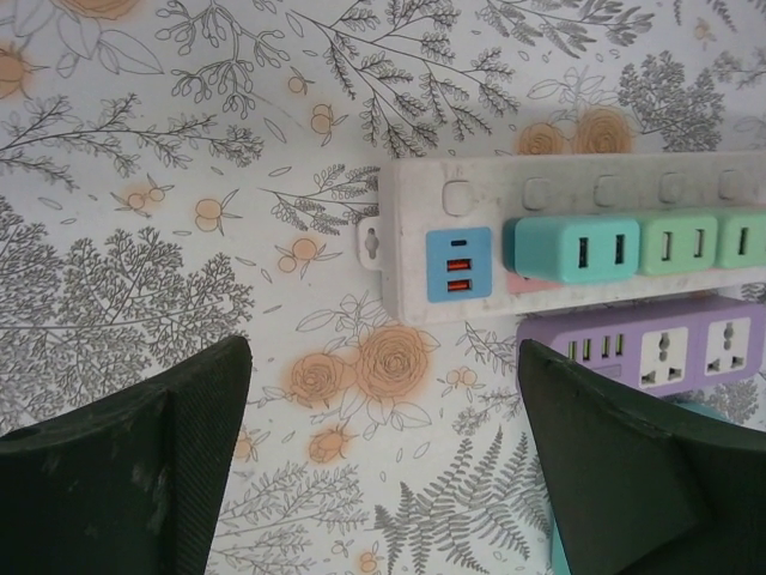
Starting from the middle of the photo, should the arm slide right or left to touch the purple socket strip at pixel (615, 330)? -> right
If pixels are streamed from the bottom row upward, does the purple socket strip at pixel (615, 330) arrive after the power strip at pixel (453, 194)? -> no
Which side of the purple socket strip at pixel (615, 330) would you tap to send it away from the middle of the picture, left or right? -> left
